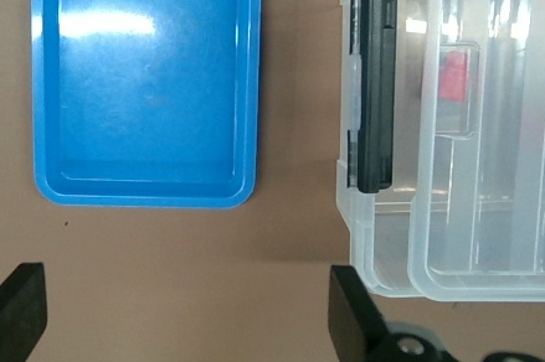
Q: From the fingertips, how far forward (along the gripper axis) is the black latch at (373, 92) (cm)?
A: 25.5 cm
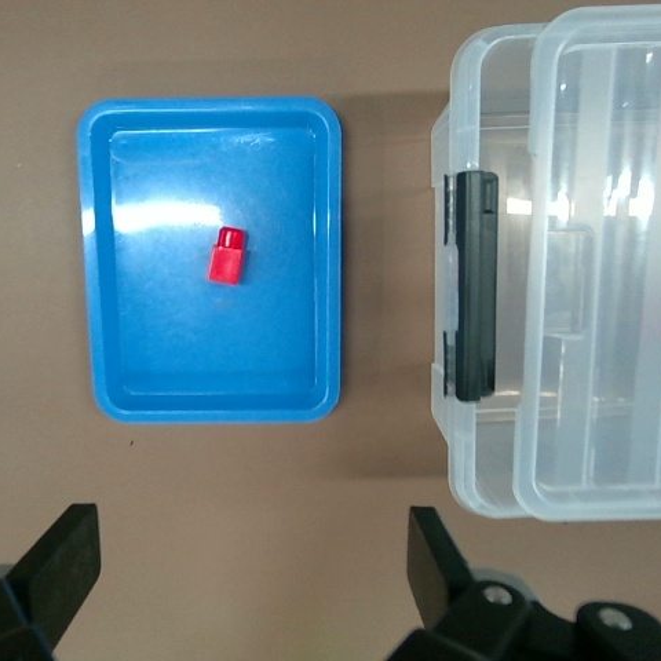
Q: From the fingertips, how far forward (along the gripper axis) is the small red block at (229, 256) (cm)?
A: 39.4 cm
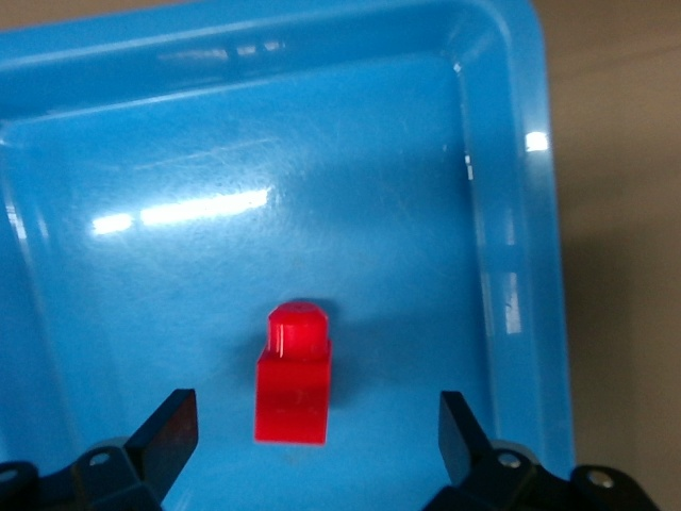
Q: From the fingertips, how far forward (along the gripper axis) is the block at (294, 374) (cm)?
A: 1.1 cm
